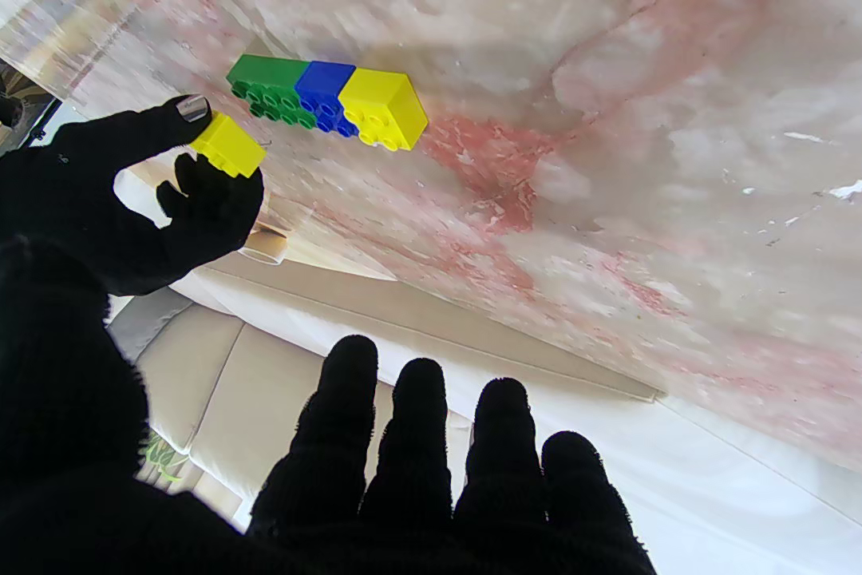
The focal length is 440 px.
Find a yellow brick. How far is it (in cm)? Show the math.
Pixel: (377, 97)
Endpoints: (363, 68), (400, 148)
Apparent span = √((400 − 363)² + (148 − 68)²) = 88 px
Physical span ≈ 4.1 cm
Distance from the camera = focal length × physical span / apparent span = 440 × 4.1 / 88 = 20.5 cm
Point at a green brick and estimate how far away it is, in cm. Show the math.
Pixel: (264, 77)
Endpoints: (268, 117), (277, 59)
Apparent span = √((277 − 268)² + (117 − 59)²) = 59 px
Physical span ≈ 3.3 cm
Distance from the camera = focal length × physical span / apparent span = 440 × 3.3 / 59 = 24.6 cm
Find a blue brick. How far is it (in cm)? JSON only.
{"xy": [324, 78], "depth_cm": 22.0}
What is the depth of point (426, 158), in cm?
26.4
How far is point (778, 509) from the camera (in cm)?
39.7
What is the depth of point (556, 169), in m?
0.210
